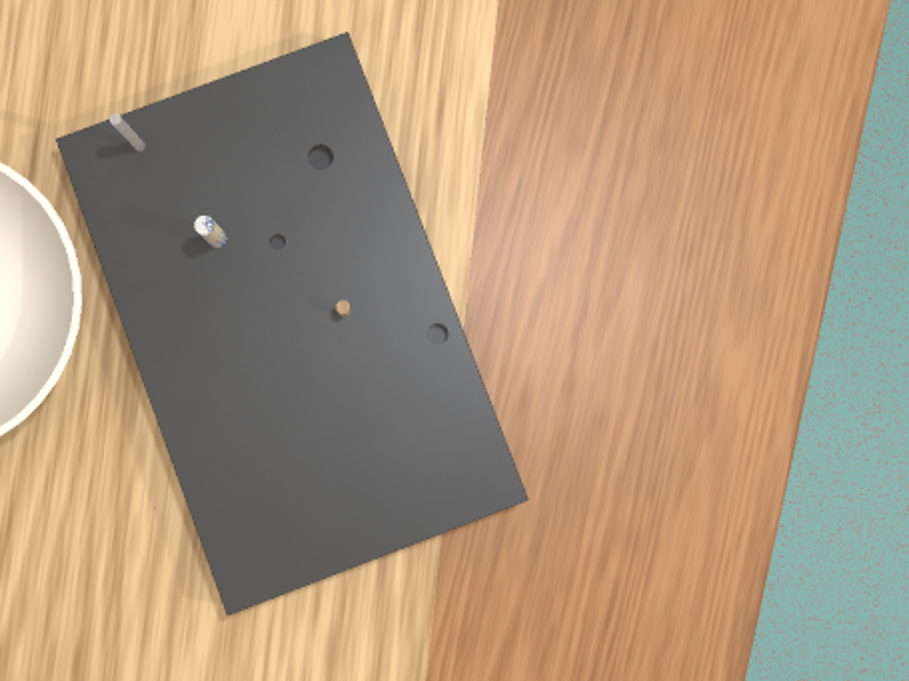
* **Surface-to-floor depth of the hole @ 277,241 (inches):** 0.2 in
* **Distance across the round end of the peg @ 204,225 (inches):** 0.3 in
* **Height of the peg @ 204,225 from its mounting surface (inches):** 1.2 in
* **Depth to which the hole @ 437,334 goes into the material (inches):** 0.2 in
